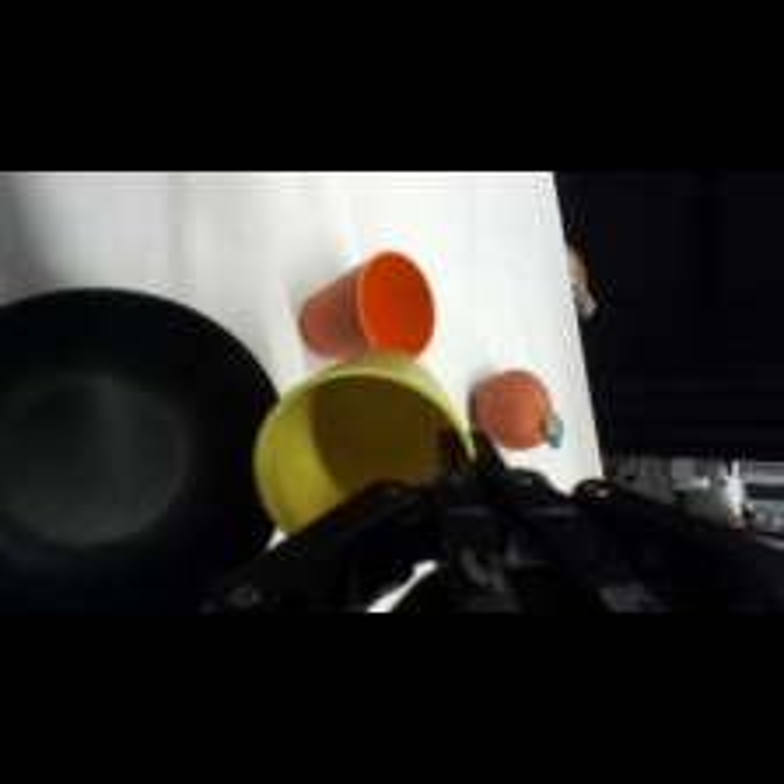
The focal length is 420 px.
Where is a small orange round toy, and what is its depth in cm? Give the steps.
Location: (516, 411)
Edges: (474, 411), (551, 411)
Size in the image = 551 - 474 = 77 px
True size ~ 8.3 cm
Depth = focal length * true size / size in the image = 420 * 8.3 / 77 = 45.3 cm
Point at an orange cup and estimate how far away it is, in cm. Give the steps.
Location: (386, 299)
Edges: (301, 309), (430, 302)
Size in the image = sqrt((430 - 301)**2 + (309 - 302)**2) = 129 px
True size ~ 10.2 cm
Depth = focal length * true size / size in the image = 420 * 10.2 / 129 = 33.2 cm
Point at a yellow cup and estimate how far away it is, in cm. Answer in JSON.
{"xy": [365, 421], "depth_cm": 20.6}
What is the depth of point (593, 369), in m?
1.21
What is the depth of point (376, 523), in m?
0.10
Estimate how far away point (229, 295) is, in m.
0.30
